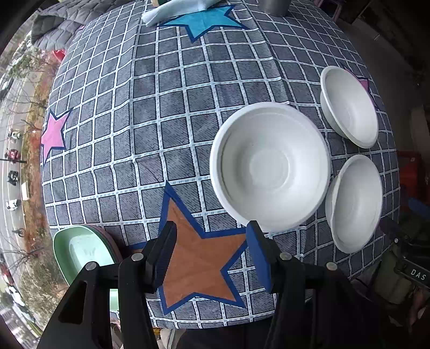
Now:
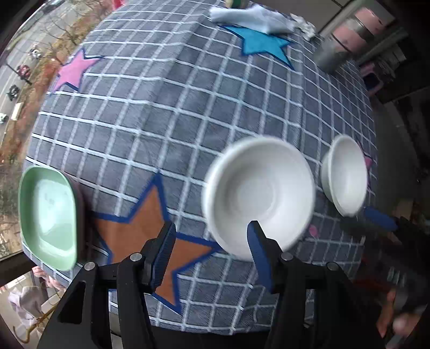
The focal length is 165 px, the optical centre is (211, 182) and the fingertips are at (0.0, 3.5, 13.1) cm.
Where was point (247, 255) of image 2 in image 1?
[286, 226]
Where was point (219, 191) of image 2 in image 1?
[225, 177]
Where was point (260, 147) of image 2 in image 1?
[245, 118]
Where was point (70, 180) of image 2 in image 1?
[94, 228]
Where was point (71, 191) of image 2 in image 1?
[99, 237]
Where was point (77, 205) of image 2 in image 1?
[110, 246]
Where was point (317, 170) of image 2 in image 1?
[319, 113]
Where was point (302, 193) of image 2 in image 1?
[311, 144]
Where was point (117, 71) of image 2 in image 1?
[89, 115]
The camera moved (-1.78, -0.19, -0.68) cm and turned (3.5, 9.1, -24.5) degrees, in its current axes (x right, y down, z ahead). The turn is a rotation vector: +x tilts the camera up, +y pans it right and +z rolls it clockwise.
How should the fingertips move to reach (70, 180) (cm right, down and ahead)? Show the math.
In image 1: (94, 228)
Lens distortion: too large to triangulate
Estimated depth ≈ 15.7 cm
Right of the camera ≈ -18.3 cm
Down from the camera ≈ -0.3 cm
Offset = (right, down, depth) − fingertips = (-18.3, -0.3, 15.7) − (0.0, 3.5, 13.1) = (-18.3, -3.8, 2.6) cm
Would closing now pinch that exact spot? no
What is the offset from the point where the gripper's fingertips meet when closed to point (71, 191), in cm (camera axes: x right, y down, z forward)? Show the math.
In image 1: (99, 237)
Lens distortion: too large to triangulate
Estimated depth ≈ 14.6 cm
Right of the camera ≈ -16.8 cm
Down from the camera ≈ 1.1 cm
Offset = (right, down, depth) − fingertips = (-16.8, 1.1, 14.6) − (0.0, 3.5, 13.1) = (-16.8, -2.4, 1.5) cm
Would closing now pinch that exact spot? no
